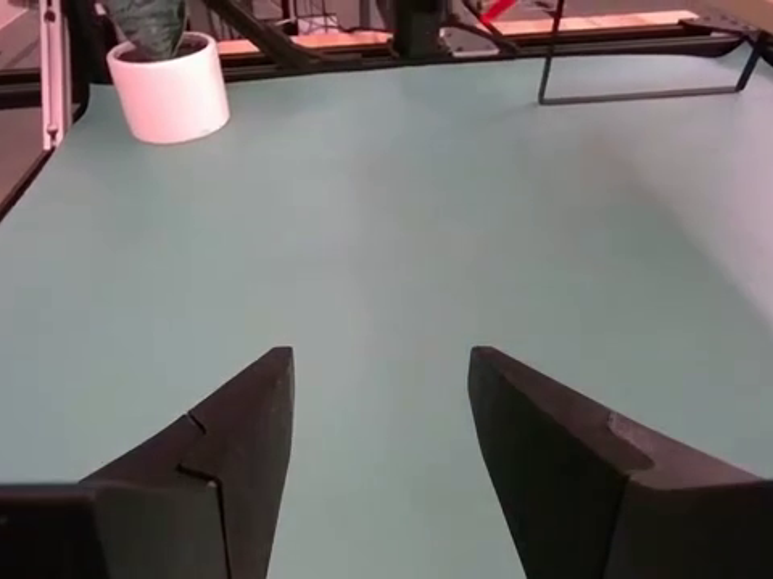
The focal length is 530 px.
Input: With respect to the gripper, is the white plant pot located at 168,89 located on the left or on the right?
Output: left
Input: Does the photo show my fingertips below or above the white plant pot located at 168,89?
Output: below
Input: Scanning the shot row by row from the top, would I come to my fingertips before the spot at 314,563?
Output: yes
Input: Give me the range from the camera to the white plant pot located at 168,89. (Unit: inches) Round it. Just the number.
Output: 18
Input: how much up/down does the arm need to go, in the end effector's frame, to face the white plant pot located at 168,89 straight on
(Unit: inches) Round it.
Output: up 2
